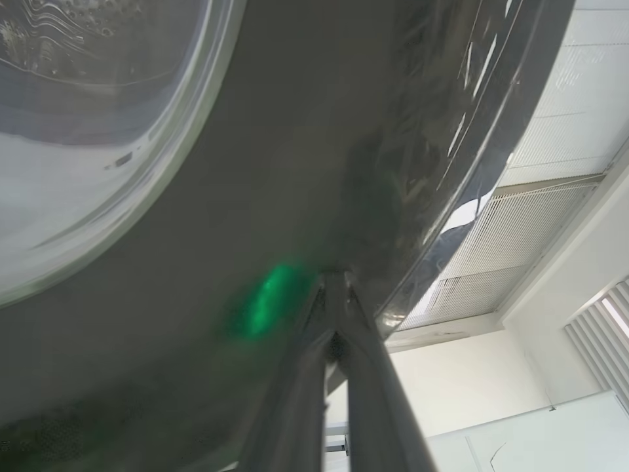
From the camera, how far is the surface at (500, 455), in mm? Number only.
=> 1148
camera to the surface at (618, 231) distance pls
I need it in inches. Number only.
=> 64.6
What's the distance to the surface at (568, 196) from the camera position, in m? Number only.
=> 1.697
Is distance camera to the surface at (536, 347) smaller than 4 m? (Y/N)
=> Y
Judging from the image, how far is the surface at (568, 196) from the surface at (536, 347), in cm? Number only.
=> 123.1
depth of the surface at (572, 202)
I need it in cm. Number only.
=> 173.4
